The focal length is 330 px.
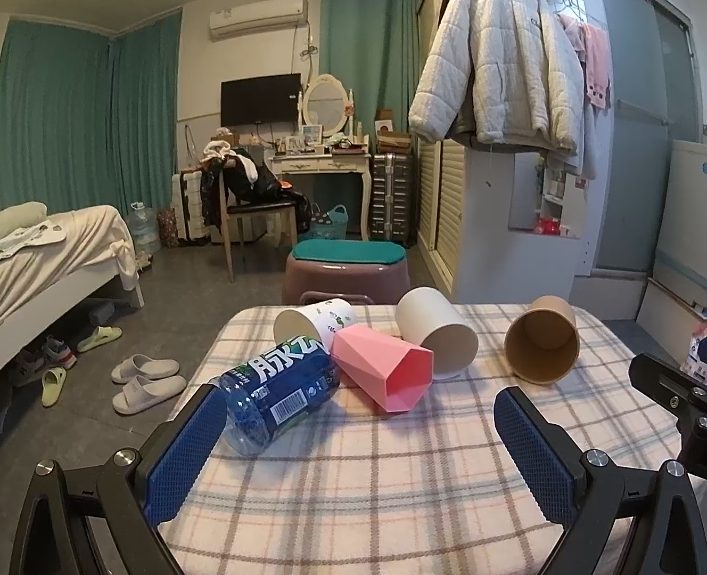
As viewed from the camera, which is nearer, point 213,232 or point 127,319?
point 127,319

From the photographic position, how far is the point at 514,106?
2.933 ft

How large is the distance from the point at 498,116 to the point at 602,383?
894mm

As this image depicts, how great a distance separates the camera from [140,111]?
8.363 ft

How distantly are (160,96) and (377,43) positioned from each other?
2187mm

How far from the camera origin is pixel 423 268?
209.8 cm

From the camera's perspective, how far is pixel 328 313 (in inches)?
14.03

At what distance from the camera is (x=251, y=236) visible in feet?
8.48

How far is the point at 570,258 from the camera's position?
1.26m

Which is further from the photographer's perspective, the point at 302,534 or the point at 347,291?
the point at 347,291

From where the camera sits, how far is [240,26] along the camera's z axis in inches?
82.30

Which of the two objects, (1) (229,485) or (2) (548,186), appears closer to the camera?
(1) (229,485)

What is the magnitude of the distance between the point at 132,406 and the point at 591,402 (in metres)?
1.19

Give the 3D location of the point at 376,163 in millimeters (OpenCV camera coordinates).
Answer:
(164, -894, 2251)

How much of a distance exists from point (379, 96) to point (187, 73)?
6.221 ft

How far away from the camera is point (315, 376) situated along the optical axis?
0.27 meters

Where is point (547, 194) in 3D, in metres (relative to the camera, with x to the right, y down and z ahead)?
(0.839, -0.410, 1.203)

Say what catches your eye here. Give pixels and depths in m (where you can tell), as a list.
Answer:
- TV [261,98]: 2.414 m
- oval mirror [325,102]
- puffy white jacket [499,64]: 0.817 m
- dressing table [320,164]: 2.272 m
- bed [26,271]
